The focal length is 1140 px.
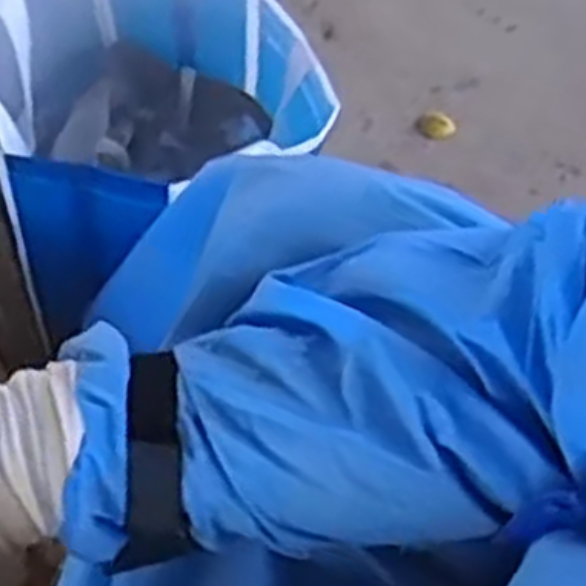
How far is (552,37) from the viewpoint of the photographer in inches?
47.59

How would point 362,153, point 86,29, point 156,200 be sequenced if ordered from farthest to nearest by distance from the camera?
point 362,153, point 86,29, point 156,200

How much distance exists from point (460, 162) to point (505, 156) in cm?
4.6

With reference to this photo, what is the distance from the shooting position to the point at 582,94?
46.05 inches

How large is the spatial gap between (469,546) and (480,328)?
0.087 meters

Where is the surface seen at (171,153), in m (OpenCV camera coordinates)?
(-0.105, -0.121, 0.975)

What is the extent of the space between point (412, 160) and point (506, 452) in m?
0.747

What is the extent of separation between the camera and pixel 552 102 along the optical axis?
1163 mm

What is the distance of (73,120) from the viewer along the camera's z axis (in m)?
0.938

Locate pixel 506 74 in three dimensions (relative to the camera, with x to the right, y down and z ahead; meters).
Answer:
(0.222, -0.227, 1.179)

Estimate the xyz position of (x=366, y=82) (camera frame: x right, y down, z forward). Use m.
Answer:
(0.076, -0.216, 1.157)

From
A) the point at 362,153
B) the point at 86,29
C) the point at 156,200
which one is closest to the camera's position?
the point at 156,200

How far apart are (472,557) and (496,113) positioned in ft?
2.558

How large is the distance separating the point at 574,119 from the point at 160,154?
441 millimetres

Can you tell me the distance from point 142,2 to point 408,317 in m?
0.513

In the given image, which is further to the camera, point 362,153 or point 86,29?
point 362,153

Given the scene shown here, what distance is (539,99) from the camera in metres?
1.166

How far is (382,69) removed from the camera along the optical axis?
116.7 cm

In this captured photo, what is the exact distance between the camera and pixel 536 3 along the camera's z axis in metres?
1.236

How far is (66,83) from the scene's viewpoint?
3.041ft

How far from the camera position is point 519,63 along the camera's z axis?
1.188 m
